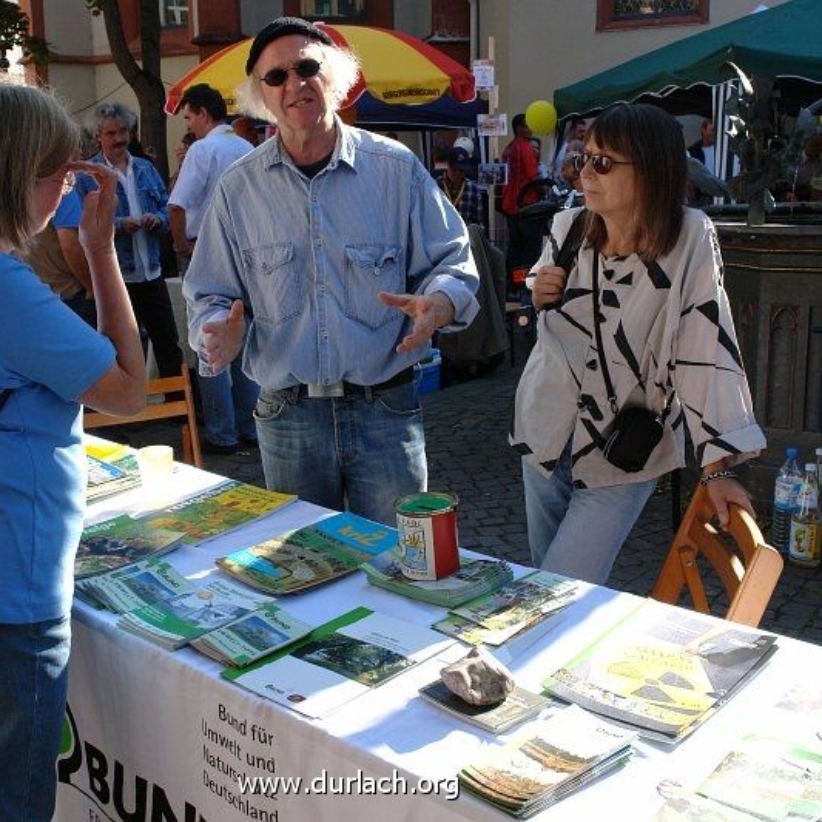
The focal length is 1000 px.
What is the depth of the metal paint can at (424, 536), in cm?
195.9
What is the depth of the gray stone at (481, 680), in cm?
154.6
